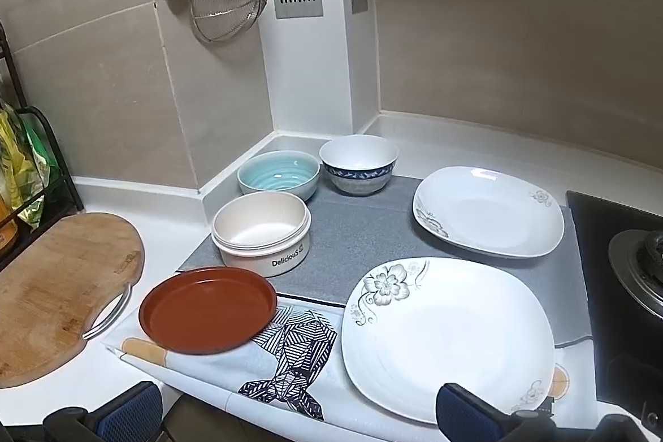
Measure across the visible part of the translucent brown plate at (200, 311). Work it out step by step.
Physical size ≈ 14.9 cm
Opposite edges: (140, 322), (276, 299)
Size in the image = sqrt((276 - 140)^2 + (322 - 299)^2) = 138 px
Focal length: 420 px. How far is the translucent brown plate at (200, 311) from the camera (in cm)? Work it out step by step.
Depth = focal length * physical size / size in the image = 420 * 14.9 / 138 = 45.3 cm
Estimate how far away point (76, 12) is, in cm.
42.5
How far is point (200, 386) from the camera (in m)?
0.369
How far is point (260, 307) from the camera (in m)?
0.439
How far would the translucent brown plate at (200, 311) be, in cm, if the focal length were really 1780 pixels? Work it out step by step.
Depth = focal length * physical size / size in the image = 1780 * 14.9 / 138 = 192.2 cm
